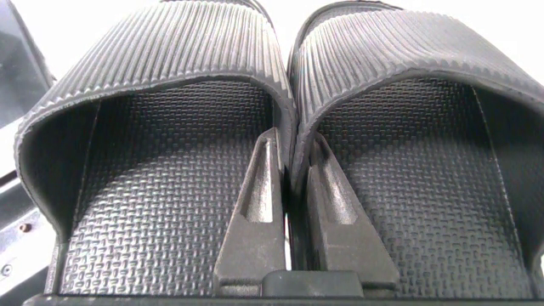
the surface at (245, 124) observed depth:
138 mm
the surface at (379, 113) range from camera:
139 mm
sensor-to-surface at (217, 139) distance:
134 mm
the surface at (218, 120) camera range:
137 mm
